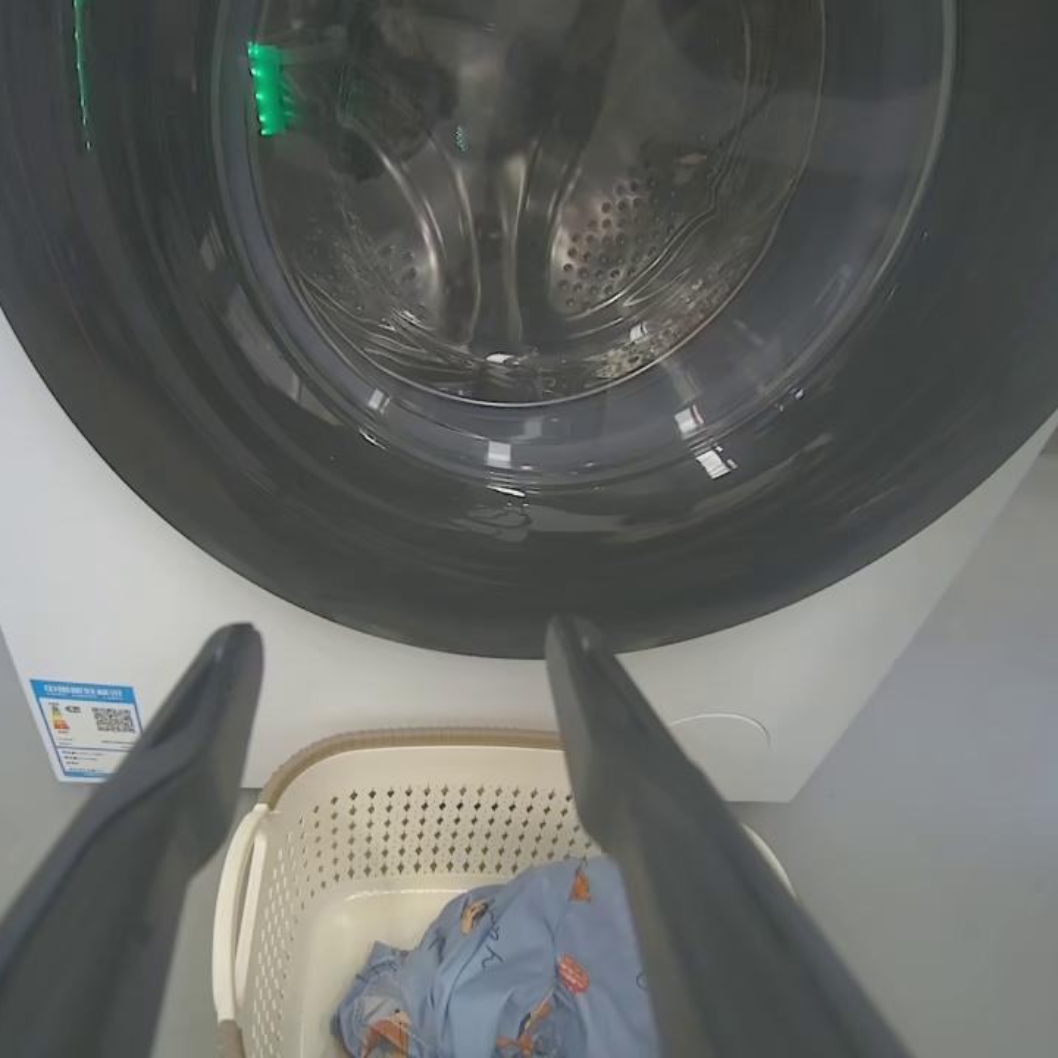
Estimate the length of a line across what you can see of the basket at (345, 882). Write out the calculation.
Real size ≈ 23.4 cm
Endpoints: (211, 985), (540, 733)
Apparent size = √((540 - 211)² + (985 - 733)²) = 414 px
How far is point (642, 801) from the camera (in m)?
0.081
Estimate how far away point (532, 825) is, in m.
0.497
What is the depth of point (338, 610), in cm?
38.7
